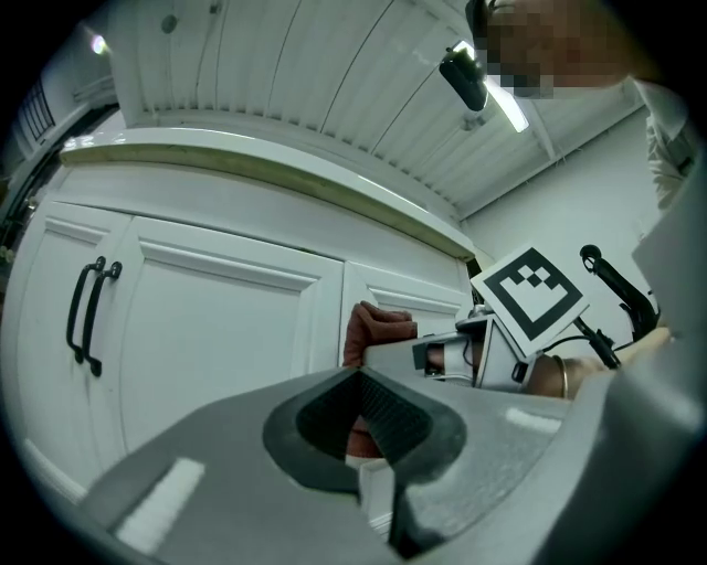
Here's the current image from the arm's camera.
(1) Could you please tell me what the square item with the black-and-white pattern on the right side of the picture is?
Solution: It is a printed fiducial marker, similar to a QR-style tag.
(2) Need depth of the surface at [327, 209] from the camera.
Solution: It's 240 mm away.
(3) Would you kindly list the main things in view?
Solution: In view are white cabinets with dark handles, a countertop, grey grippers, a patterned square marker, a reddish-brown cloth-like item, part of a person, and a white ceiling with a light.
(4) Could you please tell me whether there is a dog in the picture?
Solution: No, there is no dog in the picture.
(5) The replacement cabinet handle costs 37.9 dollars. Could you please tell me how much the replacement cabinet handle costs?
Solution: The replacement cabinet handle costs 37.9 dollars.
